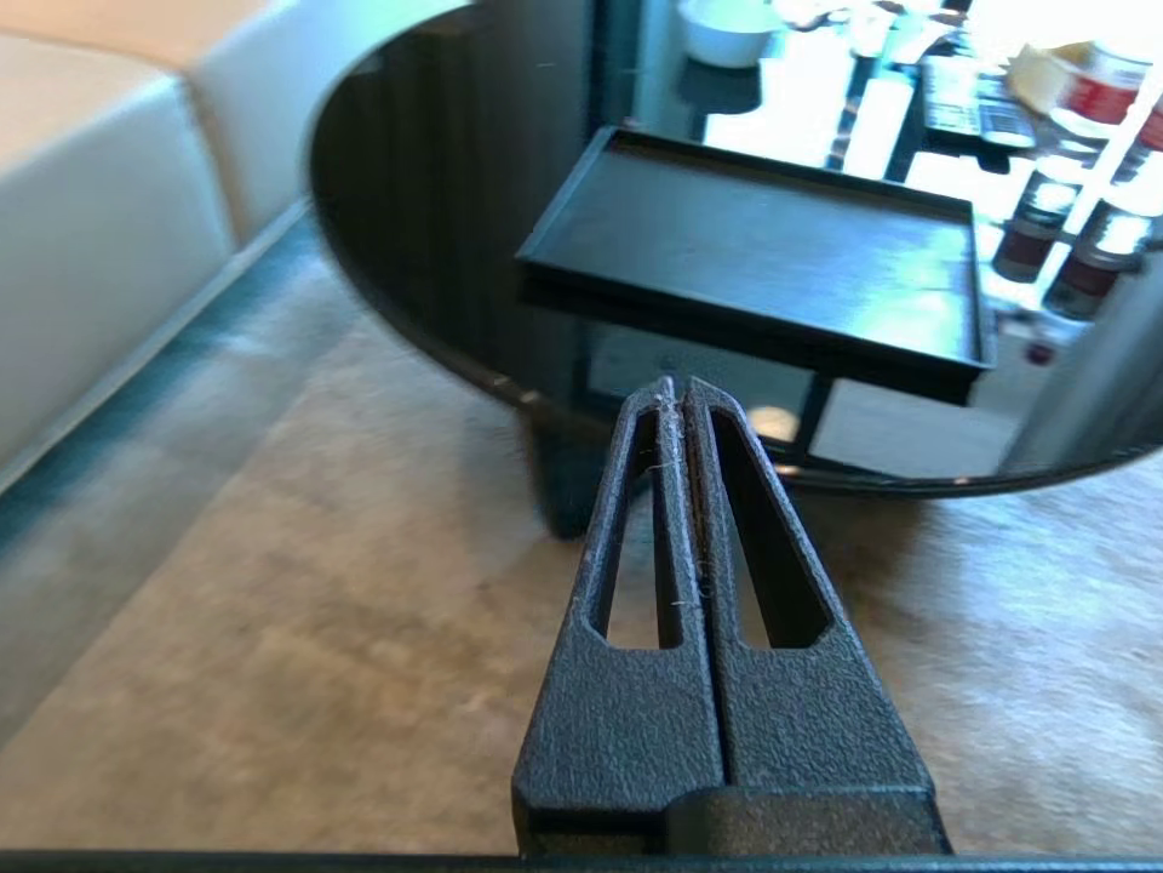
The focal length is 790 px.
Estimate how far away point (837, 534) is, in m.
1.022
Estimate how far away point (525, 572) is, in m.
0.958
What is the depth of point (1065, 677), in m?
0.905
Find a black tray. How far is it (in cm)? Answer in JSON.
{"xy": [785, 262], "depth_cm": 64.9}
